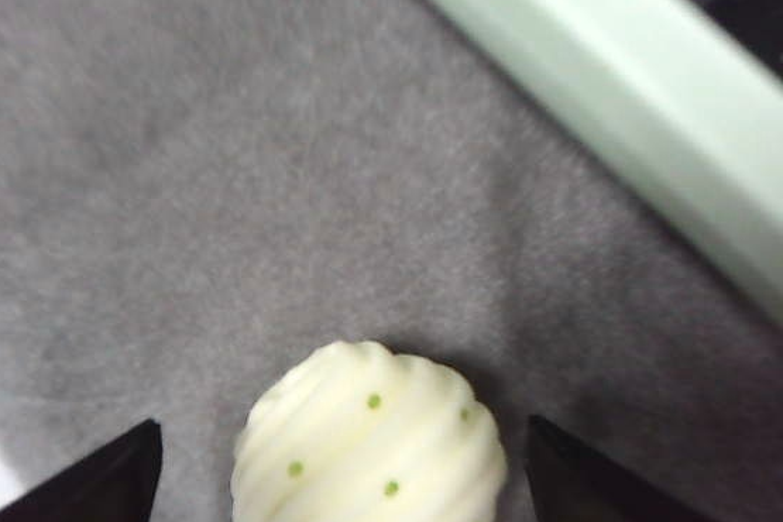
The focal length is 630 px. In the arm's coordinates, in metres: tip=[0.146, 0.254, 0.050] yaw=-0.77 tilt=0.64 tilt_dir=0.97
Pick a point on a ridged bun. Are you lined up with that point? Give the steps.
Ridged bun: pixel (367, 480)
Spot straight below the gripper: (347, 439)
Offset right in the image: about 0.004 m
Offset up in the image: about -0.007 m
Image right, in the arm's axes = (cos(yaw), sin(yaw)) = (cos(-0.77), sin(-0.77)) = (0.718, -0.696)
Image up, in the arm's axes = (-sin(yaw), cos(yaw)) = (0.696, 0.718)
Move = offset right * image right + offset up * image up = 0.004 * (0.718, -0.696) + (-0.007) * (0.696, 0.718) = (-0.002, -0.008) m
Goal = tip + move = (0.146, 0.254) + (-0.002, -0.008) = (0.144, 0.246) m
Distance to move = sqrt((-0.002)^2 + (-0.008)^2) = 0.008 m
Lined up (within 0.02 m)? 0.008 < 0.02, so yes
